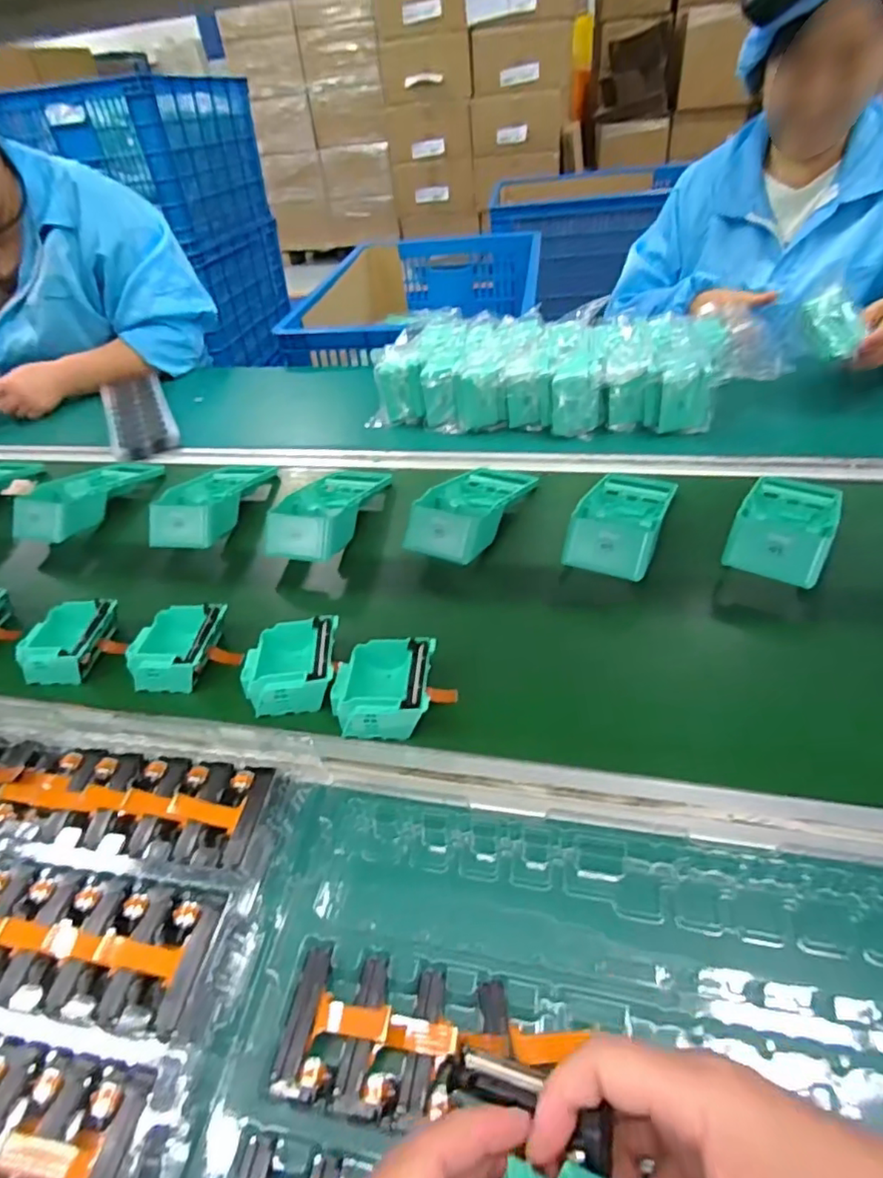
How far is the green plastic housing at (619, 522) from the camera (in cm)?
61.1
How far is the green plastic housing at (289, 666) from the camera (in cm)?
50.5
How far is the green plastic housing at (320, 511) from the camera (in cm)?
67.7
